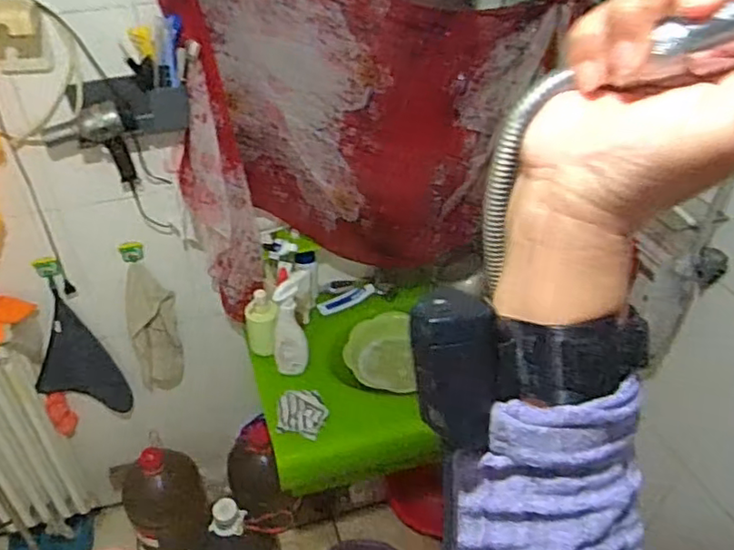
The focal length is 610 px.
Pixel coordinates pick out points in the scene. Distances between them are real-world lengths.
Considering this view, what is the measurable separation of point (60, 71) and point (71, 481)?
116.3 centimetres

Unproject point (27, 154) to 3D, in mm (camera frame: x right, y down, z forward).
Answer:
(-699, -248, 1201)

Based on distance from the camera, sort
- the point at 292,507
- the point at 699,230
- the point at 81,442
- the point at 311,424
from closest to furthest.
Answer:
the point at 699,230
the point at 311,424
the point at 81,442
the point at 292,507

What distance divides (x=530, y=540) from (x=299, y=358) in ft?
3.778

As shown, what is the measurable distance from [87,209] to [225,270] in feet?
1.111

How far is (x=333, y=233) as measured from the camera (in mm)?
1467

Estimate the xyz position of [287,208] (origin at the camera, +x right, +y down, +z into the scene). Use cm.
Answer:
(-18.8, -15.7, 141.9)

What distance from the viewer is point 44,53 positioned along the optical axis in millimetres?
1109

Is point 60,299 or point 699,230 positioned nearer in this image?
point 699,230

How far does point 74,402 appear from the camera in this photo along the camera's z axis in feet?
5.361

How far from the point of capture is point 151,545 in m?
1.784

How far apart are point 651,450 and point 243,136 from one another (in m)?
1.159

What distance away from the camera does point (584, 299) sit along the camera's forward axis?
0.845ft

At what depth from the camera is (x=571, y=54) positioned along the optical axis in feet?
0.828

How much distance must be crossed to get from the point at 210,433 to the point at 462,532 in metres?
1.730

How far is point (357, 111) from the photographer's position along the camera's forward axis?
50.67 inches

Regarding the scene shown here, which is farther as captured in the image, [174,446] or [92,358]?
[174,446]

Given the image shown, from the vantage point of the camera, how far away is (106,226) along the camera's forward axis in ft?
4.491

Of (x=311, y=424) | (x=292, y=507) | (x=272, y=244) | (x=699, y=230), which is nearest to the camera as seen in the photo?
(x=699, y=230)

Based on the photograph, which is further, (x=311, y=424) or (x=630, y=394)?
(x=311, y=424)

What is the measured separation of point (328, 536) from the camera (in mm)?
1900

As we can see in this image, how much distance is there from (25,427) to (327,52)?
122.1 centimetres

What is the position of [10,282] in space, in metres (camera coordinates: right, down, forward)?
(-0.829, 0.018, 1.354)
